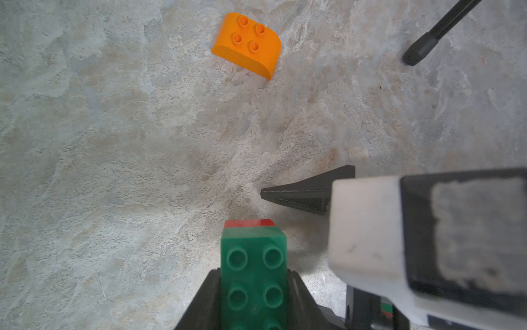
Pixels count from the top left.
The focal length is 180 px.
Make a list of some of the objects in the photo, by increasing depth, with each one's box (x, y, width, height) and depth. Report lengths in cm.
- orange toy brick: [212, 12, 70, 67], 15.7 cm
- black rod: [403, 0, 78, 66], 18.3 cm

